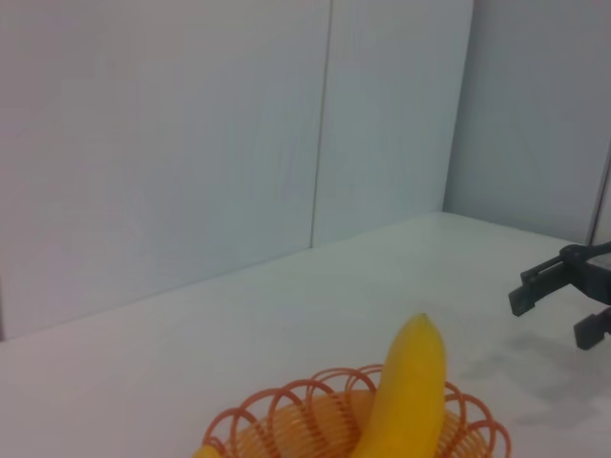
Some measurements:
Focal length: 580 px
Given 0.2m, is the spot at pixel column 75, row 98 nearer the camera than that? No.
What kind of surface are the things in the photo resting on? A plain white tabletop
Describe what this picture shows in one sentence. A yellow, banana-like object sits in an orange-brown woven basket on a white surface, with white panels behind it and a black gripper at the right edge.
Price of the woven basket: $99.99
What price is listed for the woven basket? The listed price is $99.99.
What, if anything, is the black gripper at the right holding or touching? The gripper doesn't appear to be holding or touching anything.
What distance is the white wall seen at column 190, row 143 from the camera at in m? Approximately 0.551m.
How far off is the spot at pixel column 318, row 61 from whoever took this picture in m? Approximately 0.661m.
